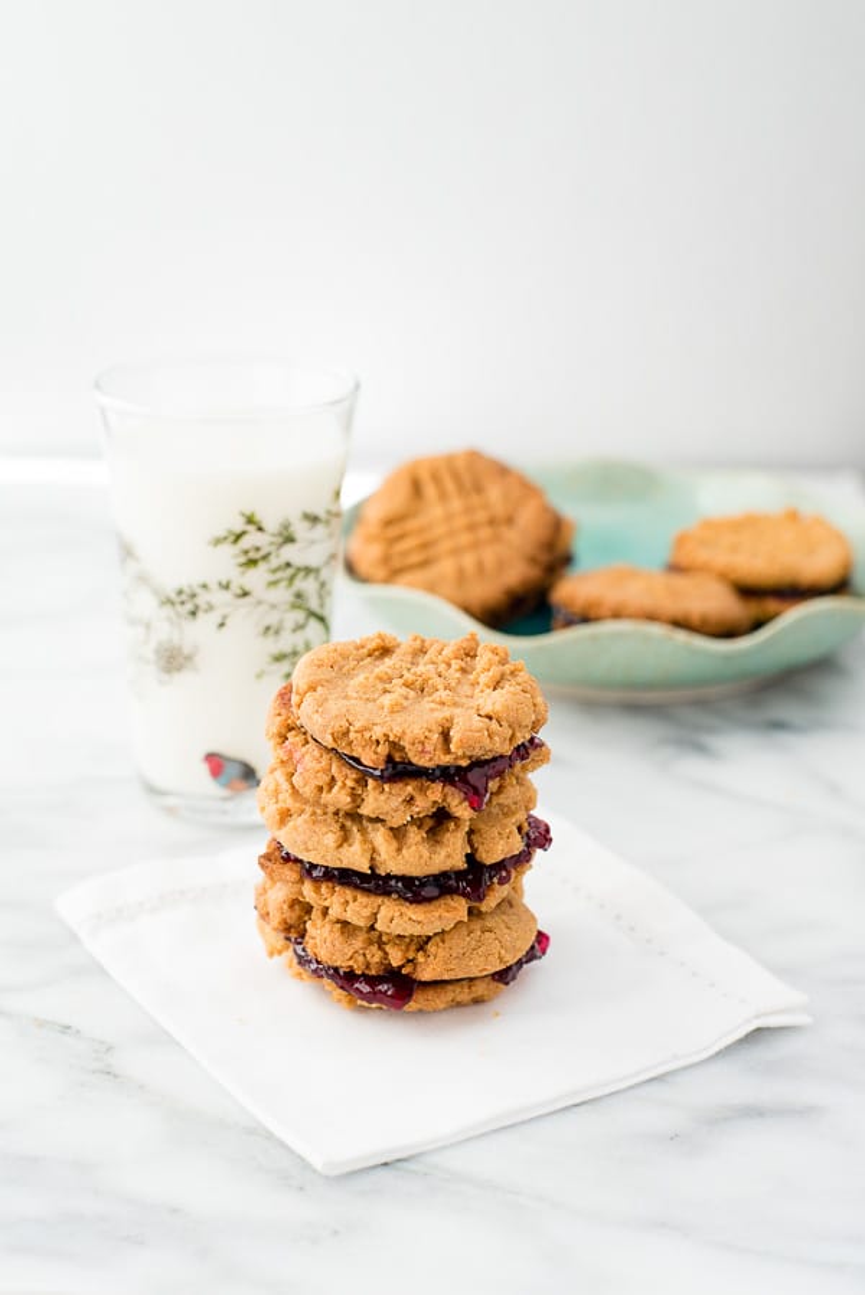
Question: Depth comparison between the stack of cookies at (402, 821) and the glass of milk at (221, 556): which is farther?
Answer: The glass of milk.

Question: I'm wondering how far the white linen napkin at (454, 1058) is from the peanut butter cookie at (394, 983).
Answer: 23 mm.

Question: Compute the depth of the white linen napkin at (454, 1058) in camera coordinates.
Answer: 538 mm.

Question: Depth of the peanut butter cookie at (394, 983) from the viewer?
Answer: 548 mm.

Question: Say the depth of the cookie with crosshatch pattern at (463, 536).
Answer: 779 mm.

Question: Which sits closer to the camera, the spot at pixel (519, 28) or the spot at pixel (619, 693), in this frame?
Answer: The spot at pixel (619, 693).

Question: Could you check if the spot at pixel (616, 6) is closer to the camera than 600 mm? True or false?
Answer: False.

